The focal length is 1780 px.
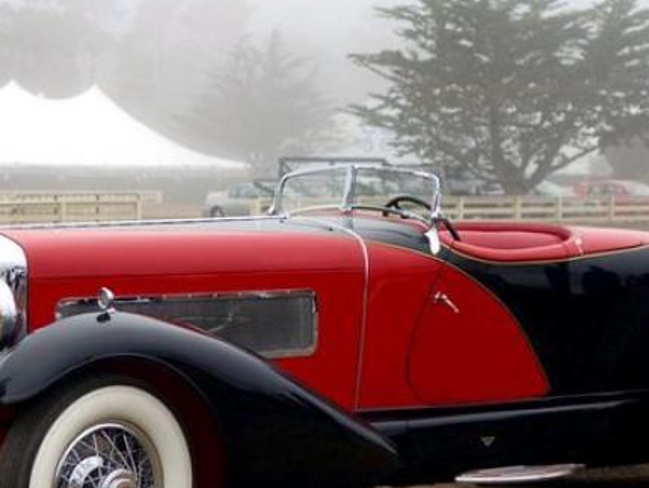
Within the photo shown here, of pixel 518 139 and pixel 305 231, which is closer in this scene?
pixel 305 231

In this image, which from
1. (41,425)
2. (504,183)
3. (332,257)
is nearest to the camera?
(41,425)

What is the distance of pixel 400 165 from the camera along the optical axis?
735cm

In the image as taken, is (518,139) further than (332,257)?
Yes

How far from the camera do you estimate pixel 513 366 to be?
7022mm

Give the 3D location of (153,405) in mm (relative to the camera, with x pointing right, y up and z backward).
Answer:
(-564, -532, -5841)

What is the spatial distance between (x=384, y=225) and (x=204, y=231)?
31.4 inches

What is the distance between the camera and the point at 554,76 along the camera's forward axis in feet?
173

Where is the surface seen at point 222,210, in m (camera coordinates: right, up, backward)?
(-2.44, 0.80, -42.69)

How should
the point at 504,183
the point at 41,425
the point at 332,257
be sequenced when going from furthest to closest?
the point at 504,183
the point at 332,257
the point at 41,425

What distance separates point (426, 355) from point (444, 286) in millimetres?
279

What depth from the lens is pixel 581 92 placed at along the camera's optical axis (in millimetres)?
52733

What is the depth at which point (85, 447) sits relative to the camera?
227 inches

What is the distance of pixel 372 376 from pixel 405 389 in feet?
0.52

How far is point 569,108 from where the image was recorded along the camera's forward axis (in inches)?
2083

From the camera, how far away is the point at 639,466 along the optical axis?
28.8 feet

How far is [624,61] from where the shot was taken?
174 ft

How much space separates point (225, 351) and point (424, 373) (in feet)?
3.54

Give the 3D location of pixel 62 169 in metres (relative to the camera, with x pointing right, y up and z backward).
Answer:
(-8.89, 2.51, -60.49)

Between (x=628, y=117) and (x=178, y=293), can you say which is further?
(x=628, y=117)

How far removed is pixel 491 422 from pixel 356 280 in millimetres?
795

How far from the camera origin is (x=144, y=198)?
49.3 m

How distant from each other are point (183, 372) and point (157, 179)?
186 ft
